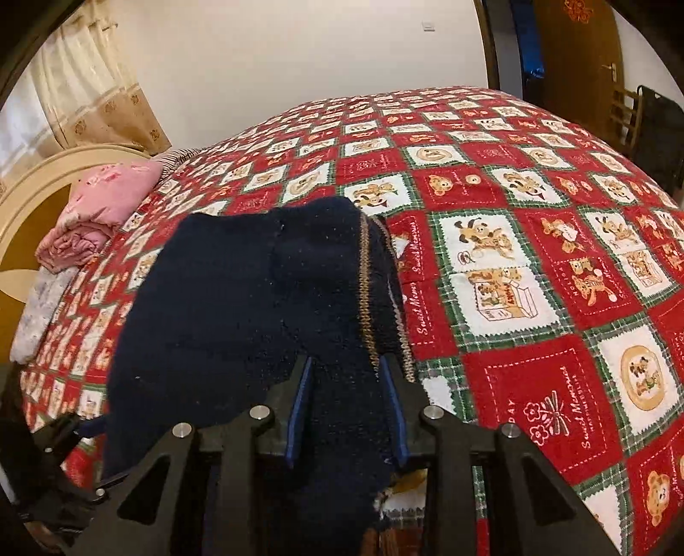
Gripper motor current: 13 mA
Input: Identify whichever of the spot at (x=374, y=185) and the point at (x=240, y=300) lies farther from the camera.
Output: The spot at (x=374, y=185) is the more distant one.
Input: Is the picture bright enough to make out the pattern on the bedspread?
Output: Yes, the room is lit well enough for the bedspread's pattern to show clearly.
Input: What depth would a depth sensor at the camera report for the point at (x=366, y=291)?
Output: 0.146 m or so.
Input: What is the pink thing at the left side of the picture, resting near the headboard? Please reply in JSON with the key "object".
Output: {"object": "pink folded bedding or pillow"}
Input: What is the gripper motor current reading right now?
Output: 13 mA
Input: How far away does the spot at (x=356, y=84) sit from the point where this was shot?
Output: It's roughly 1.425 m from the lens.
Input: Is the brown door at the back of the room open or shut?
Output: Open
